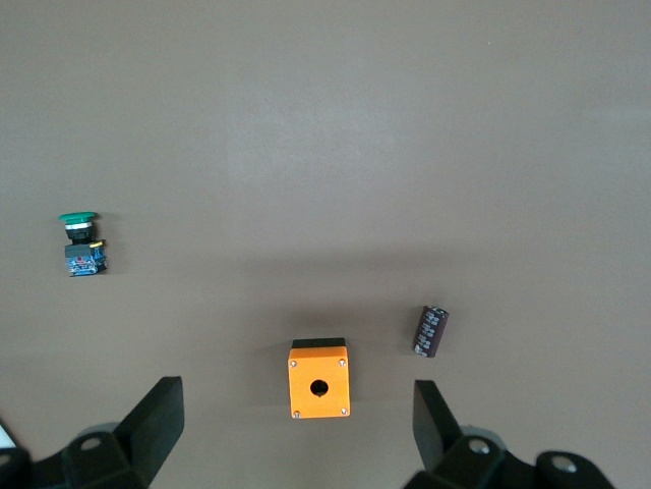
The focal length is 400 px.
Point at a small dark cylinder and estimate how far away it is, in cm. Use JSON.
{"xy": [431, 330], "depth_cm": 50.5}
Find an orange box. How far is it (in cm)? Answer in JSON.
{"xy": [318, 380], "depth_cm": 48.6}
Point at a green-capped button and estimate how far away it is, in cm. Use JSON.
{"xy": [79, 246], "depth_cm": 48.3}
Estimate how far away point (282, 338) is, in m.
0.533
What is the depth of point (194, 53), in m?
0.474
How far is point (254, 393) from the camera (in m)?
0.545
